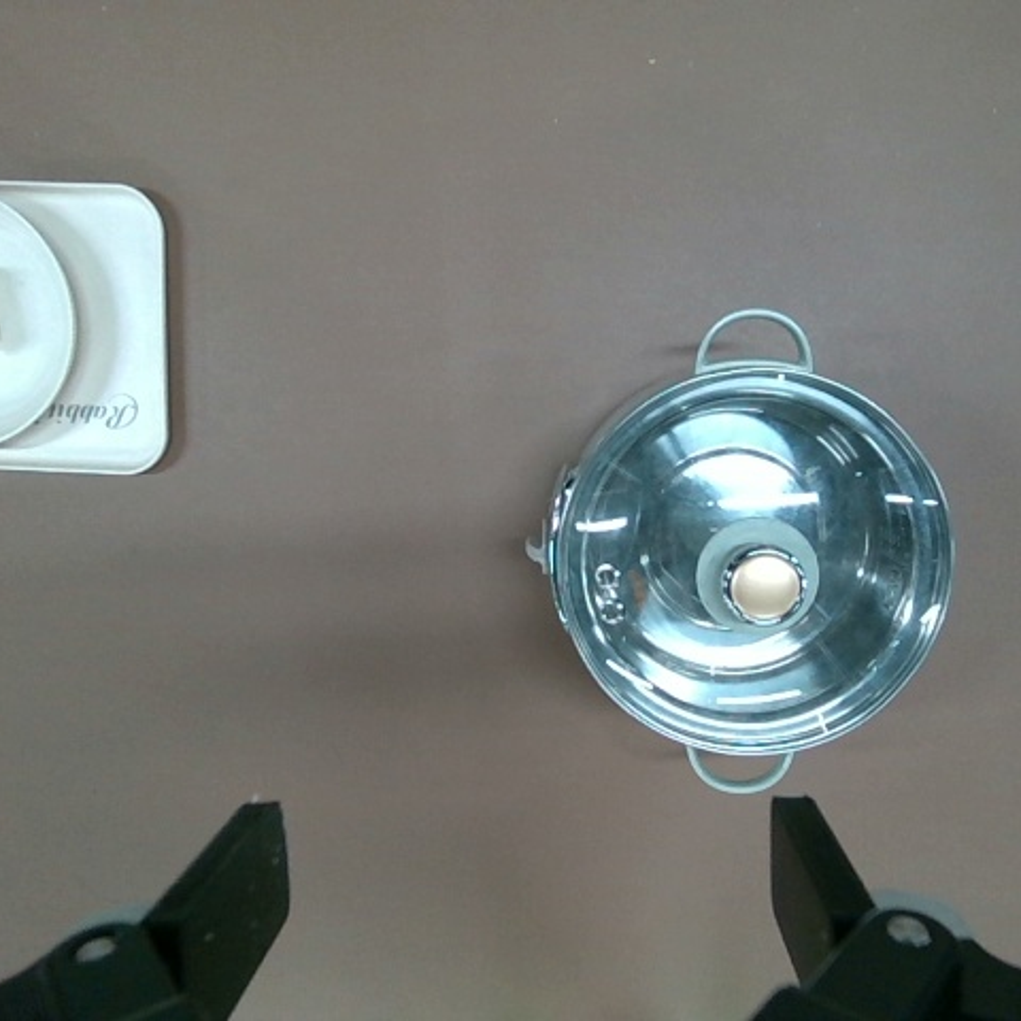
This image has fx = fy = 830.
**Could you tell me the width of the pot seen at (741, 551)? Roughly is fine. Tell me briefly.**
Just about 24 centimeters.

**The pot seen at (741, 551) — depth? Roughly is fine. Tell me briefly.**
47 centimeters or so.

